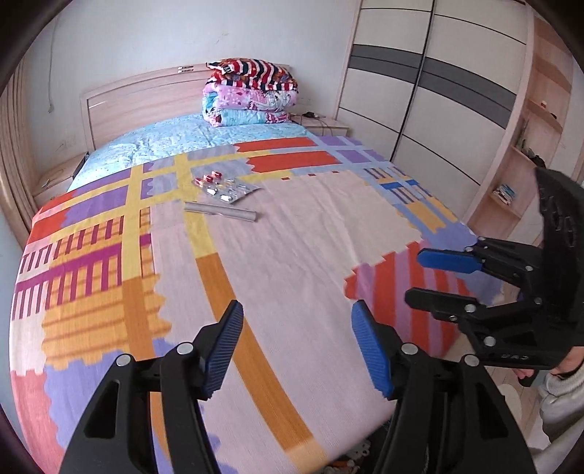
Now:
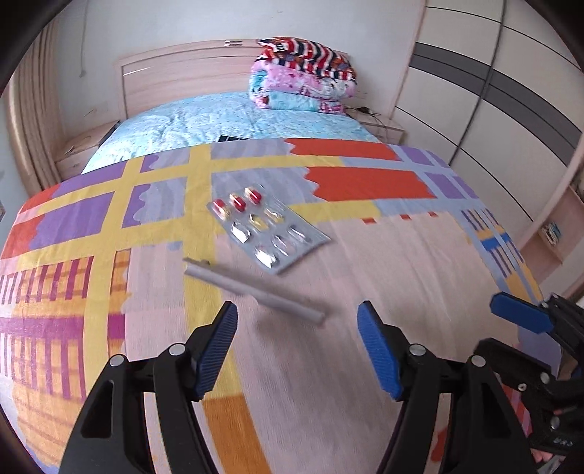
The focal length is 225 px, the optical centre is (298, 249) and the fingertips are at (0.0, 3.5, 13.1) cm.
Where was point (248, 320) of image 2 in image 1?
[218, 223]
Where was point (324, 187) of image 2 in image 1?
[258, 166]
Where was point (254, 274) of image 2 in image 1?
[220, 205]
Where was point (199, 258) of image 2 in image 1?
[190, 201]
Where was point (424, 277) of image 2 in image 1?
[322, 201]
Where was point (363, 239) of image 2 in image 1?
[281, 187]
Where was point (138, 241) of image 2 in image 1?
[153, 203]
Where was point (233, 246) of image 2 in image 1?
[208, 197]
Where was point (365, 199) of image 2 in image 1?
[284, 169]
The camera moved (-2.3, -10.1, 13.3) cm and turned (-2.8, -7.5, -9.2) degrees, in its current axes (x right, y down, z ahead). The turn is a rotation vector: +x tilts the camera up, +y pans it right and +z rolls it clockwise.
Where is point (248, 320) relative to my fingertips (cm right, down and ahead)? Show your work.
In image 1: (218, 223)
Lens distortion: too large to triangulate
Depth by eye ~ 13.1 cm
Right of the camera ~ -3.1 cm
Down from the camera ~ 4.4 cm
From the fingertips = (right, down, depth) - fingertips = (-3.1, 4.4, 13.1) - (0.0, 3.5, 13.1) = (-3.1, 0.9, 0.0) cm
Between the fingers? maybe
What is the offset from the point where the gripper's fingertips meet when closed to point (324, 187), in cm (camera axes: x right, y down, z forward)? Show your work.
In image 1: (258, 166)
Lens distortion: too large to triangulate
Depth by eye ~ 22.4 cm
Right of the camera ~ 2.7 cm
Down from the camera ~ -6.4 cm
From the fingertips = (right, down, depth) - fingertips = (2.7, -6.4, 22.4) - (0.0, 3.5, 13.1) = (2.7, -9.9, 9.3) cm
Between the fingers? no
